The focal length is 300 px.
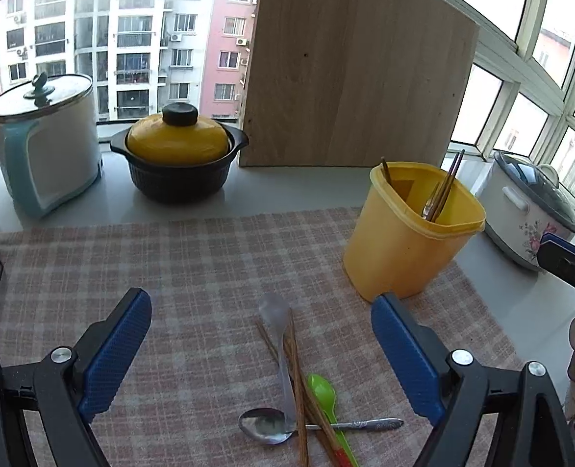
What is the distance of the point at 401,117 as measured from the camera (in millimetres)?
578

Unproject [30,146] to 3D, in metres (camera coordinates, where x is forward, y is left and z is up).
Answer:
(0.242, 0.292, 0.095)

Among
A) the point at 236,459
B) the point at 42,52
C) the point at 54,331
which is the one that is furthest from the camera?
the point at 42,52

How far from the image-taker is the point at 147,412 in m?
0.21

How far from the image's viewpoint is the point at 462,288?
411 mm

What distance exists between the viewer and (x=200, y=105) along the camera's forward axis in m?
0.54

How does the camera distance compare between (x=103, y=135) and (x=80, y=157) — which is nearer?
(x=80, y=157)

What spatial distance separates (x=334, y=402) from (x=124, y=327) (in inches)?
9.12

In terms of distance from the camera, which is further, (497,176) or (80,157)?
(497,176)

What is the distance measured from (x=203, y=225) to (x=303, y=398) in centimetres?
24.7

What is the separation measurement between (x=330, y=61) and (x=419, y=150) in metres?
0.34

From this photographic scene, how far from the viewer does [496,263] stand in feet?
1.58

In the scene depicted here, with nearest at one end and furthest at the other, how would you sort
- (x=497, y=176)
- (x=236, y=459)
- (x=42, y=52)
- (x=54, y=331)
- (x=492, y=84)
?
1. (x=236, y=459)
2. (x=54, y=331)
3. (x=42, y=52)
4. (x=497, y=176)
5. (x=492, y=84)

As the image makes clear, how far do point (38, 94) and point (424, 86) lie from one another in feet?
2.31

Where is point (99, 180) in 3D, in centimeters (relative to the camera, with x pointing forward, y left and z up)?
(39.9, 29.1, 8.0)

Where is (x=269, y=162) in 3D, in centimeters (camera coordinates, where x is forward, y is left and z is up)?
(52.9, 3.1, 12.6)

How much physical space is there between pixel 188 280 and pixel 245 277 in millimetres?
66

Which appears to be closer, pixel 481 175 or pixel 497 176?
pixel 497 176

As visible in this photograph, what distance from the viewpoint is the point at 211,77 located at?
1.679ft

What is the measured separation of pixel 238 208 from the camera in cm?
43.0

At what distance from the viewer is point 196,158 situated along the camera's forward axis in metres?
0.36

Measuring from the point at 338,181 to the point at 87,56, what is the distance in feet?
1.72

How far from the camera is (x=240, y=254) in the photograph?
1.199 ft
